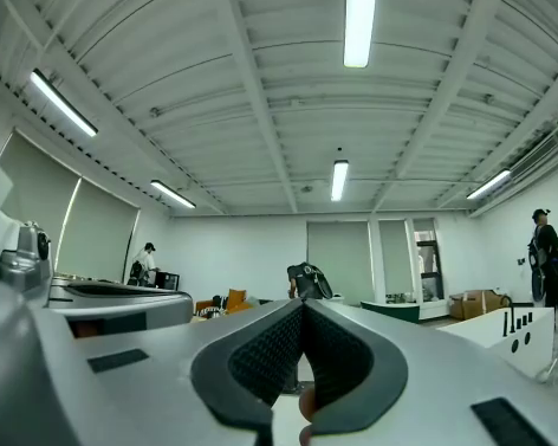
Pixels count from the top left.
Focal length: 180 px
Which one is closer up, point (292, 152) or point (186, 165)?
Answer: Point (292, 152).
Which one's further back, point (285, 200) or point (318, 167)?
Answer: Point (285, 200).
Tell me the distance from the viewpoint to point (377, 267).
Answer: 12.2ft.
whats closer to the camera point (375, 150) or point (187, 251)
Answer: Point (375, 150).
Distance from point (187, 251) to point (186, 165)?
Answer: 8.7ft.
